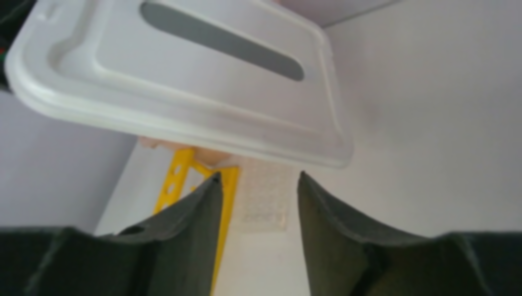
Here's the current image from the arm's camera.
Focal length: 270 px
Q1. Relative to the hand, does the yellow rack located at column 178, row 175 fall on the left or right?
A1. left

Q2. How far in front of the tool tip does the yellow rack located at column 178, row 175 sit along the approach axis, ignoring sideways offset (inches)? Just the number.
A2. 5.7

